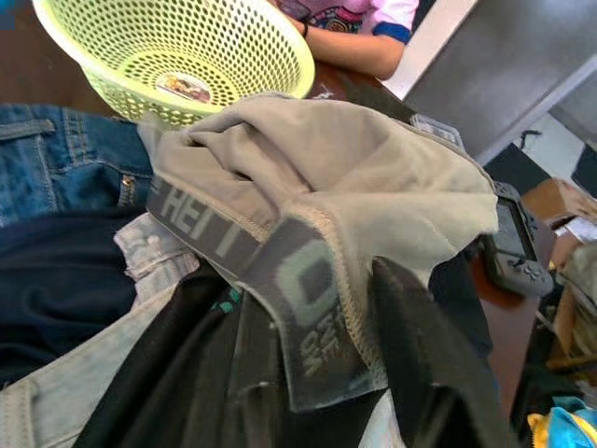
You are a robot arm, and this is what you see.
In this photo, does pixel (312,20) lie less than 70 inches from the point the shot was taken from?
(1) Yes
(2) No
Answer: 1
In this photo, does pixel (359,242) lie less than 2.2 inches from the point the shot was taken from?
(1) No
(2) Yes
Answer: 1
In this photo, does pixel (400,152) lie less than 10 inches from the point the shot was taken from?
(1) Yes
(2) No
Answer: 1
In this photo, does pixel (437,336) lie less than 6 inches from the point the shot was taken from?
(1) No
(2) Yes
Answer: 2
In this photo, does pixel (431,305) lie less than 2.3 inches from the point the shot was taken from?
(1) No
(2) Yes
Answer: 1
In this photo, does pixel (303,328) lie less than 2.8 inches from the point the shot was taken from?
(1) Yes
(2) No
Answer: 2
